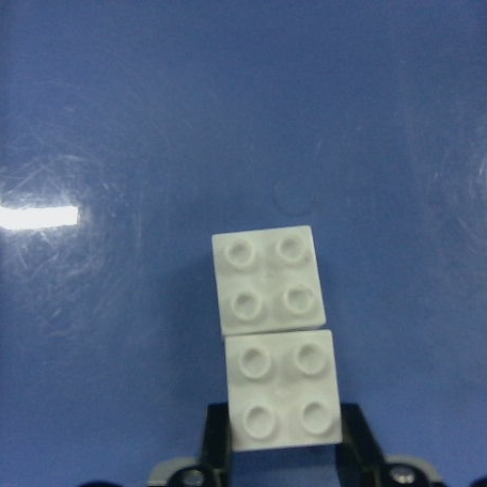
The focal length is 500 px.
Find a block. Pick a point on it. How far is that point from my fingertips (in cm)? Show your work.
Where the fingertips would meet: pixel (283, 435), depth ≈ 16.0 cm
Block: pixel (283, 397), depth ≈ 14.3 cm
Ahead = object depth - fingertip depth = 14.3 - 16.0 = -1.7 cm
Right of the fingertips ≈ -0.1 cm
Down from the fingertips ≈ -1.7 cm
Total distance = sqrt(ahead^2 + right^2 + down^2) = sqrt((-1.7)^2 + (-0.1)^2 + (-1.7)^2) = 2.4 cm
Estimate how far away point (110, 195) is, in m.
0.180
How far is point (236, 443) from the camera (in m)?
0.140
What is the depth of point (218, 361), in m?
0.165
